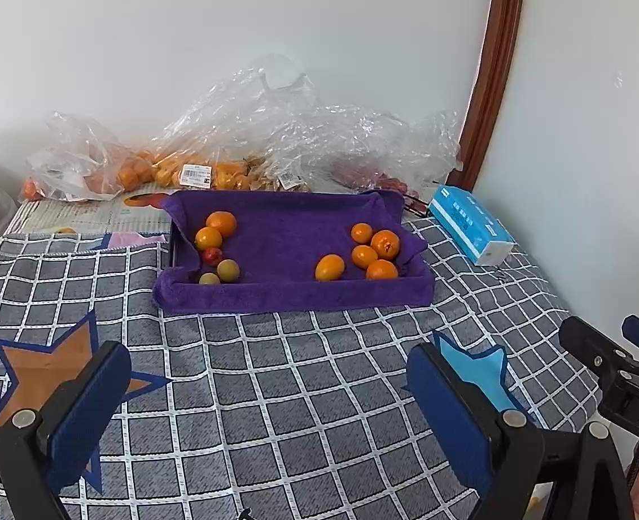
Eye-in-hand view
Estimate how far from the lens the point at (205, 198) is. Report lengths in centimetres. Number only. 48.8
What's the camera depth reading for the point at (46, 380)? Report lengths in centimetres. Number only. 23.6
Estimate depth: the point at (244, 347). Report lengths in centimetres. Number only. 33.9
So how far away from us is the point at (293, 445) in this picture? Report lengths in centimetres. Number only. 26.5
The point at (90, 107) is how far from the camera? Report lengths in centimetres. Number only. 48.2
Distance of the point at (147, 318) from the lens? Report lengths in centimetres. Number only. 32.6
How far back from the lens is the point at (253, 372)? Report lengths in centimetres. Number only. 32.0
